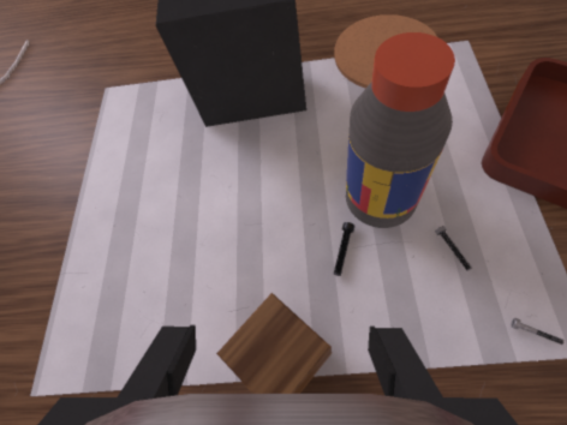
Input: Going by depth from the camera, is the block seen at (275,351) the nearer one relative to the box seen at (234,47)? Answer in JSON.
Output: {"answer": true}
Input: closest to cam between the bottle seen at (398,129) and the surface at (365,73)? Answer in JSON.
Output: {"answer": "bottle seen at (398,129)"}
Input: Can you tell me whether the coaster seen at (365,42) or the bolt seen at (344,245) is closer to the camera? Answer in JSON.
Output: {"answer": "bolt"}
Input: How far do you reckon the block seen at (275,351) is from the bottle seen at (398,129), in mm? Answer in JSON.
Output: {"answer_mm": 113}
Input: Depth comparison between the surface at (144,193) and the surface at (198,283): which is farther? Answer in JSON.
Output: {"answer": "surface at (144,193)"}
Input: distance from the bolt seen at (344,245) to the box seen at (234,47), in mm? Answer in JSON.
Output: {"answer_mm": 138}
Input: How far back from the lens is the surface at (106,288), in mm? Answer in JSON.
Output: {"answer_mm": 229}
